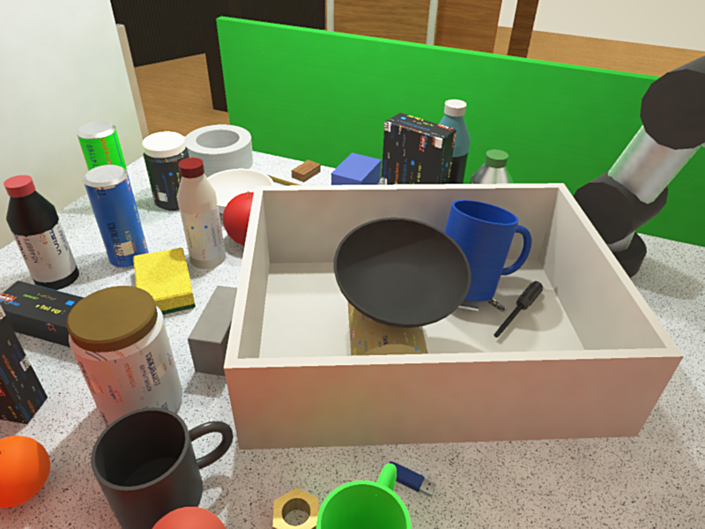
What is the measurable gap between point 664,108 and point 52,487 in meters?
0.727

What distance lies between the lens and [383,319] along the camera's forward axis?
520 mm

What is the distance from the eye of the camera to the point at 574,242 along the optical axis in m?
0.666

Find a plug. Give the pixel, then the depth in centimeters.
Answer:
(413, 480), 50.3 centimeters

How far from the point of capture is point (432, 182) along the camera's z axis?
74.6cm

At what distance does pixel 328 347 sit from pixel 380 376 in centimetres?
16.9

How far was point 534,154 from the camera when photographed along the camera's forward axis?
104.0cm

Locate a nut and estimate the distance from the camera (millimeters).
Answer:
(294, 503), 481 millimeters

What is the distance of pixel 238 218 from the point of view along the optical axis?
745 millimetres

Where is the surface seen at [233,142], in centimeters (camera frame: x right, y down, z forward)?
(-21.6, -22.3, 99.8)

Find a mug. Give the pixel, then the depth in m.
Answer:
(365, 505), 0.440 m

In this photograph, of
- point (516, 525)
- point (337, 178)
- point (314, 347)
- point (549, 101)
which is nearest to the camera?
point (516, 525)

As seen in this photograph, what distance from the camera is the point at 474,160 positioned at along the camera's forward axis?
1.093m

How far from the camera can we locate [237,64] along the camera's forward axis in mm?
1169

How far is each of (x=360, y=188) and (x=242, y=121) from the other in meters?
0.655

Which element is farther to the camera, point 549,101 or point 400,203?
point 549,101

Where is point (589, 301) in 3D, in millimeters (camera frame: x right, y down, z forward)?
(273, 42, 630)

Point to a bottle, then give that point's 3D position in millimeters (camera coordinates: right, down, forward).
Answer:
[39, 234], at (-378, -36, 659)

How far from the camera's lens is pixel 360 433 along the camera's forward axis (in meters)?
0.527

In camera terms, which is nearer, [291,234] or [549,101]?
[291,234]

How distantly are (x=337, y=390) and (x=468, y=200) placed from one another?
0.326 m
